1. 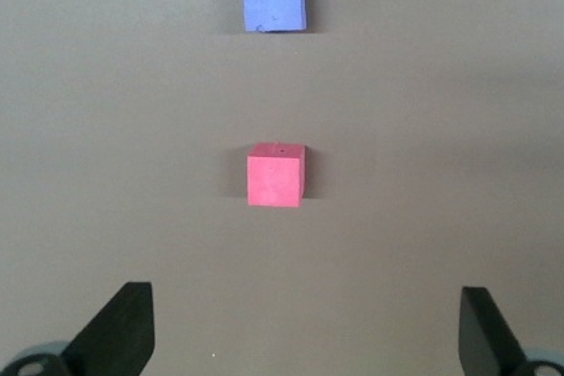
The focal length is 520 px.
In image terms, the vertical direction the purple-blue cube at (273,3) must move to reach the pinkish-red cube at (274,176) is down.
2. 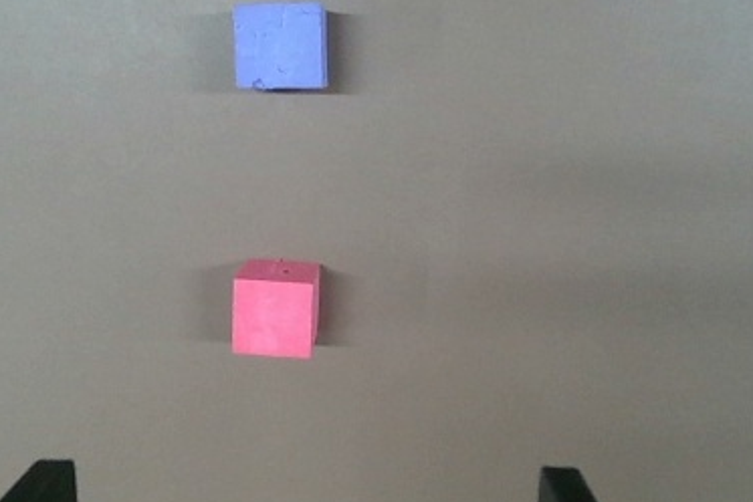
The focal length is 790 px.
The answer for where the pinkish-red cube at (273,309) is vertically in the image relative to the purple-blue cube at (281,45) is down.
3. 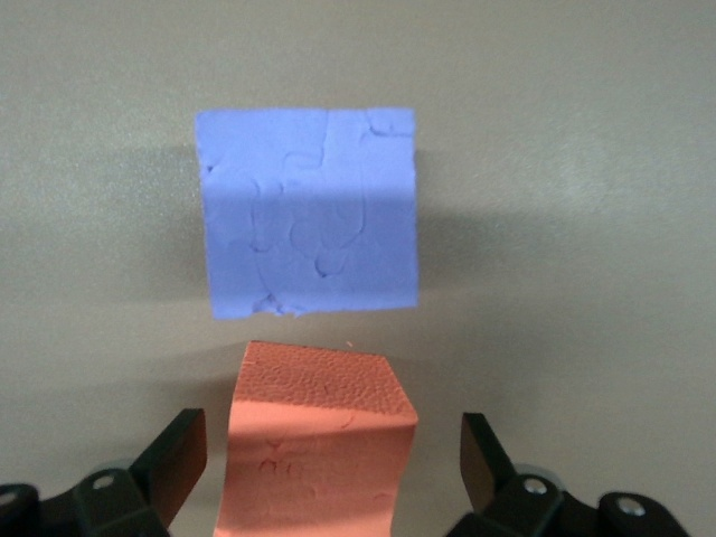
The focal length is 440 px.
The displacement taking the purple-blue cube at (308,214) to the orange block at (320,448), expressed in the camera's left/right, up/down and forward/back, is 0.1 inches to the right, 2.8 inches down and 0.4 inches forward.
